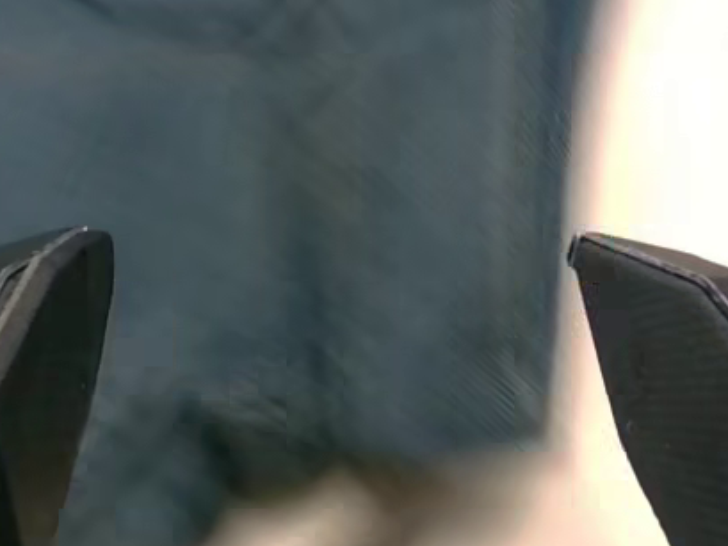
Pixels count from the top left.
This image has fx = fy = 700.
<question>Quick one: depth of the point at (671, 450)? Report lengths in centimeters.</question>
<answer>The depth of the point at (671, 450) is 8 centimeters.</answer>
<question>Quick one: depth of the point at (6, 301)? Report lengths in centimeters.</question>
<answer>The depth of the point at (6, 301) is 7 centimeters.</answer>
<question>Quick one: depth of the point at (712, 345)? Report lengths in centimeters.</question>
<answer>The depth of the point at (712, 345) is 8 centimeters.</answer>
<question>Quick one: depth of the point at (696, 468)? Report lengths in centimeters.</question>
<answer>The depth of the point at (696, 468) is 8 centimeters.</answer>
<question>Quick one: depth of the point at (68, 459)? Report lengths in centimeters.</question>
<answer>The depth of the point at (68, 459) is 8 centimeters.</answer>
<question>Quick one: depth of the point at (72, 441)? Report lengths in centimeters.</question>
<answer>The depth of the point at (72, 441) is 8 centimeters.</answer>
